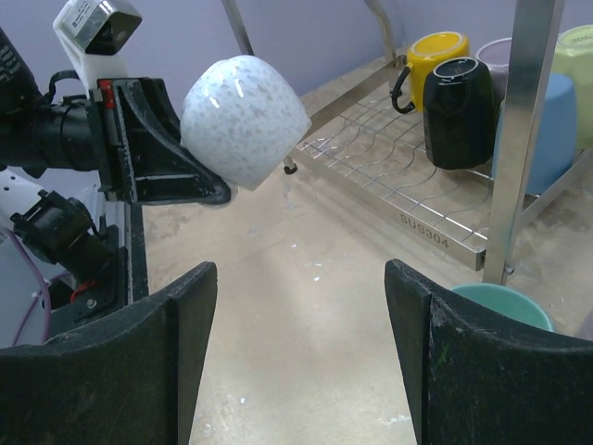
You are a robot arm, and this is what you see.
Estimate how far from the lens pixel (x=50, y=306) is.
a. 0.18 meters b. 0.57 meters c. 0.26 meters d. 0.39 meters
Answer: b. 0.57 meters
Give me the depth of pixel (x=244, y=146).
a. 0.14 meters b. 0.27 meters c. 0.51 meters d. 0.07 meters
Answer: b. 0.27 meters
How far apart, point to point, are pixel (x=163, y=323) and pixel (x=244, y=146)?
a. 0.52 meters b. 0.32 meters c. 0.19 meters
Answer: c. 0.19 meters
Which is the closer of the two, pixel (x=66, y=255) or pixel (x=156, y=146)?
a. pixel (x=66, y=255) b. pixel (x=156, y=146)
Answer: b. pixel (x=156, y=146)
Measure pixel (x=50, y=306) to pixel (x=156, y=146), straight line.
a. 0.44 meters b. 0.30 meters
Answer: a. 0.44 meters
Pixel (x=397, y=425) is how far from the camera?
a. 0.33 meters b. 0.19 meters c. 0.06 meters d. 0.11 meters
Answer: a. 0.33 meters
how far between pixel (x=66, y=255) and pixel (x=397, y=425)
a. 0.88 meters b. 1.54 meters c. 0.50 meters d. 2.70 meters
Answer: c. 0.50 meters
